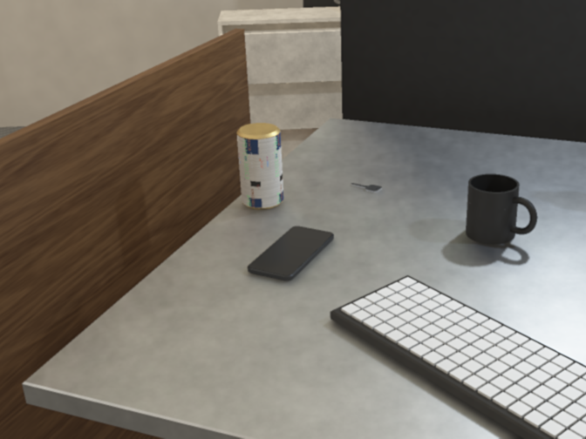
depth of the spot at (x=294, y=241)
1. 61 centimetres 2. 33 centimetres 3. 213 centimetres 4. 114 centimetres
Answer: 4
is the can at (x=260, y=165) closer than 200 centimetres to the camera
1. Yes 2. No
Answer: 1
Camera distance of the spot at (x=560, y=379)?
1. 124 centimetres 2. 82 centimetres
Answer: 2
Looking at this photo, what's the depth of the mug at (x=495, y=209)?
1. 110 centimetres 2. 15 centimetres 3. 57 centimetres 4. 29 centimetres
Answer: 1
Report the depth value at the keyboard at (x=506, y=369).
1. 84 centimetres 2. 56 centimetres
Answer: 1
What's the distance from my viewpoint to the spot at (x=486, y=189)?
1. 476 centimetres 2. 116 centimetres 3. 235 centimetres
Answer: 2
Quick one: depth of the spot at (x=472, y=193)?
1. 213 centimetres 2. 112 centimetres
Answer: 2
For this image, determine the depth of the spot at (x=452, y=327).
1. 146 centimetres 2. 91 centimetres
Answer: 2
